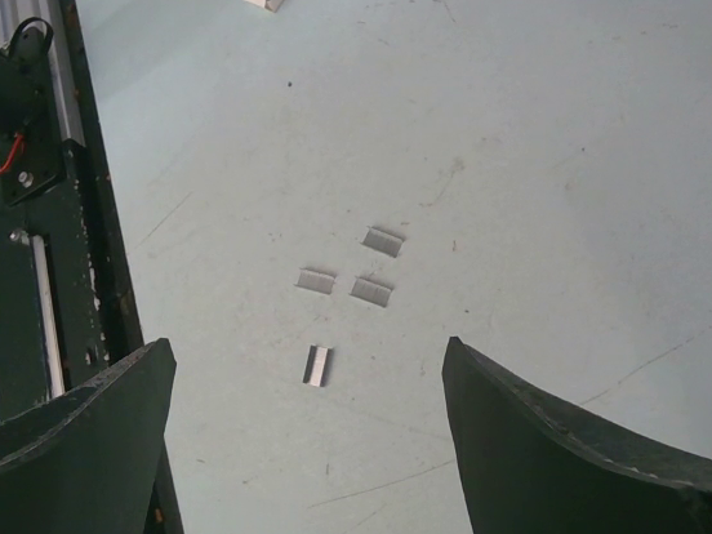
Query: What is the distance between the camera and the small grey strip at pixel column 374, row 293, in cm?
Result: 37.1 cm.
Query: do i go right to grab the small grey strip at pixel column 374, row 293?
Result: Yes.
